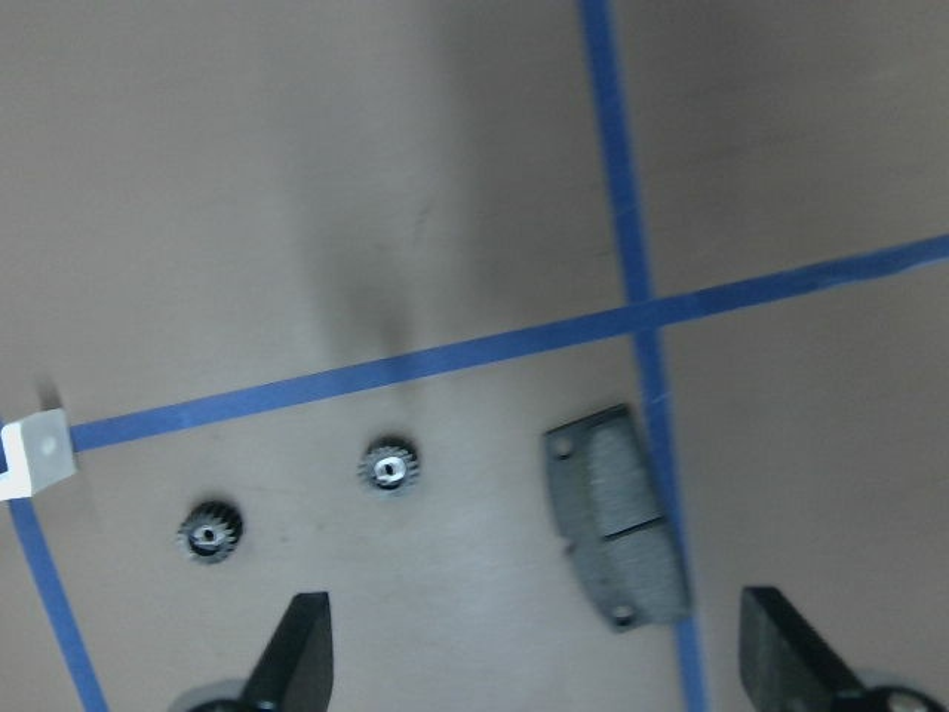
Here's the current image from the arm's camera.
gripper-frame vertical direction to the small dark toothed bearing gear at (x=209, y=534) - Down.
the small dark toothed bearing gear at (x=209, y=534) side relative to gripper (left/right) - Left.
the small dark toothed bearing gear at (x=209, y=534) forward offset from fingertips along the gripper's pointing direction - 0.098 m.
